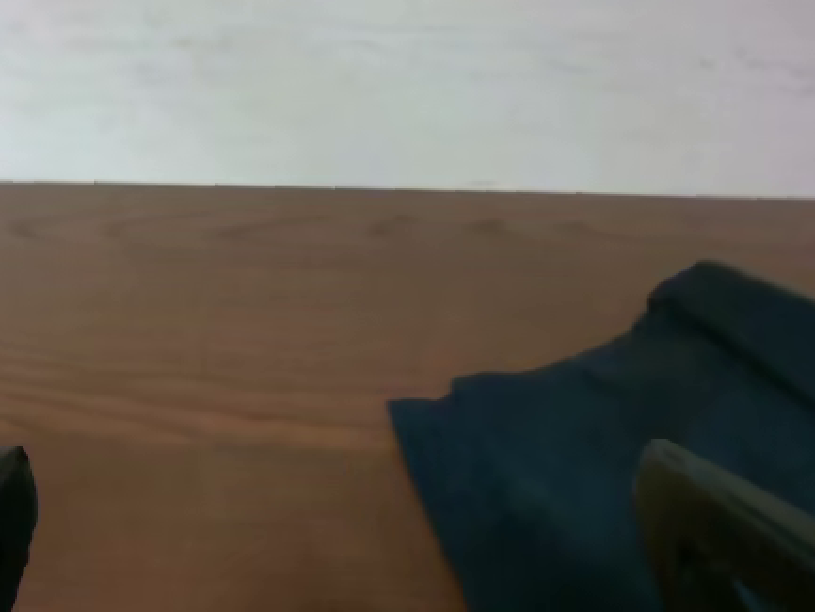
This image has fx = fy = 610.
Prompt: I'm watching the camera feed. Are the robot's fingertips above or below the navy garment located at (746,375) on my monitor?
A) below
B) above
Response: A

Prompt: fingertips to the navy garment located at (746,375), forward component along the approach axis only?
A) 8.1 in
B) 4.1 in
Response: A

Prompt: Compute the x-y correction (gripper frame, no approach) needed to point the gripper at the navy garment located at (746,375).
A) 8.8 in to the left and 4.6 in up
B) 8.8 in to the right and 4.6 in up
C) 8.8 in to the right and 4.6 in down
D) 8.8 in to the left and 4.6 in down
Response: C

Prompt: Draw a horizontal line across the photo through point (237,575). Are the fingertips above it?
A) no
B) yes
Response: B

